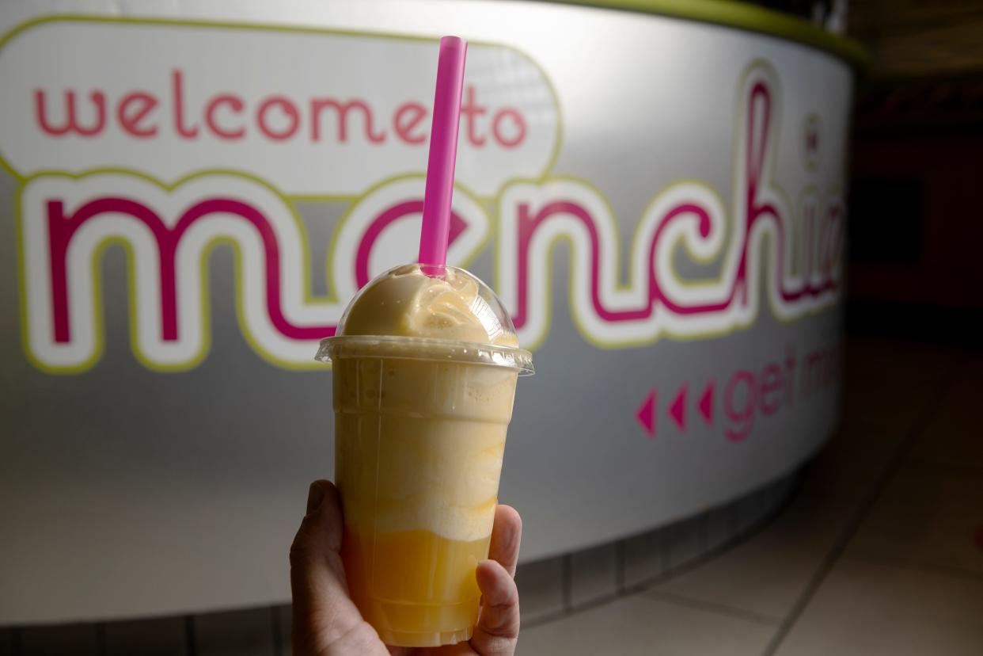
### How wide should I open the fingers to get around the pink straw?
0.011 metres

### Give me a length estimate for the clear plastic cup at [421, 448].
0.166 metres

